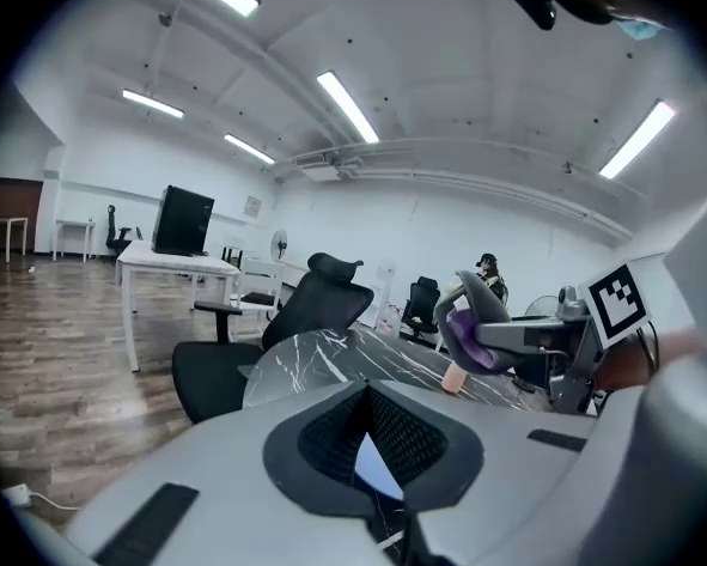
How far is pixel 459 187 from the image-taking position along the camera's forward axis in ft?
7.993

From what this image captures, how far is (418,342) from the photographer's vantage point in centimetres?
270.2

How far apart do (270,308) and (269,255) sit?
12.557ft

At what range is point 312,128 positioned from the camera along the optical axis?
2.937 metres

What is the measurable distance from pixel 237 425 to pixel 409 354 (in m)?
0.683

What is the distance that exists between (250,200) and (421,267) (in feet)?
15.425

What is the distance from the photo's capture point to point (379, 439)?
0.270ft

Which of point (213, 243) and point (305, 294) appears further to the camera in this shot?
point (213, 243)

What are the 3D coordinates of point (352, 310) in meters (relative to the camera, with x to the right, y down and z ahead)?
(-0.006, 0.136, 0.883)

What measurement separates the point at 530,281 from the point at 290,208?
5535 mm

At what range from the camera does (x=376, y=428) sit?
0.282 feet

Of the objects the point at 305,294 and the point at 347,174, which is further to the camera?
the point at 347,174

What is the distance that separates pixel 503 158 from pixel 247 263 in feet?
12.563

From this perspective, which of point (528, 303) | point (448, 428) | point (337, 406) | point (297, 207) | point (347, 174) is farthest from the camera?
point (297, 207)

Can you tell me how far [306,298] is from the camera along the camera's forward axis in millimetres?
1021

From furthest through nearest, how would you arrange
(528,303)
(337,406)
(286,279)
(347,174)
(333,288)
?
(286,279) → (347,174) → (528,303) → (333,288) → (337,406)

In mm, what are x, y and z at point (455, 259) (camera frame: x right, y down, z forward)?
(1645, -402, 2678)

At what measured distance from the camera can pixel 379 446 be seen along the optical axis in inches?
3.20

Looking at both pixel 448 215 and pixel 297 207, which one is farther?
pixel 297 207

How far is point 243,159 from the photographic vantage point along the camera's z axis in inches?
152.04

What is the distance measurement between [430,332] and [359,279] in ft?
5.312

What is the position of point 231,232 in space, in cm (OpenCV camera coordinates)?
(-323.1, -134.9, 425.5)

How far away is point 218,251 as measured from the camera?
13.166ft
